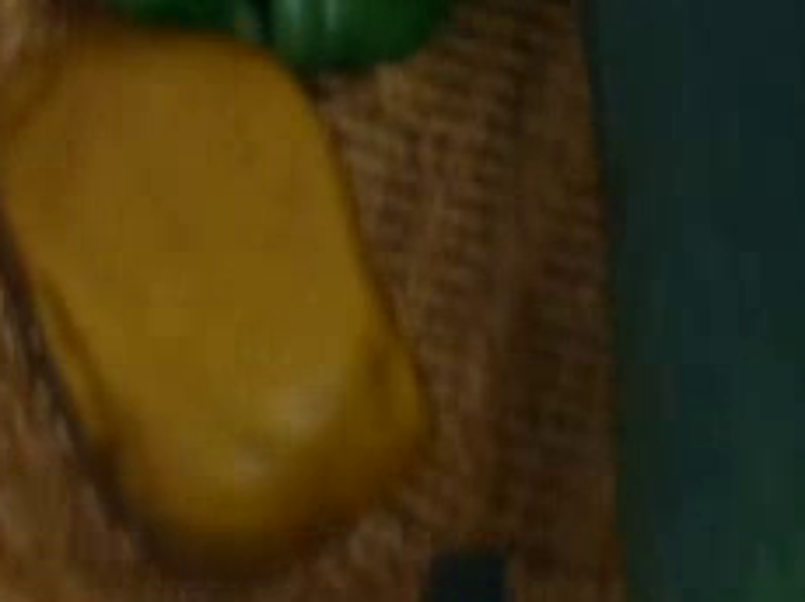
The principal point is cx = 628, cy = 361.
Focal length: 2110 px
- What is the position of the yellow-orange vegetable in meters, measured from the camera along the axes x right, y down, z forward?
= (-0.062, -0.009, 0.306)
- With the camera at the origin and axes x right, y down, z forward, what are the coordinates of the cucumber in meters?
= (0.014, -0.022, 0.274)
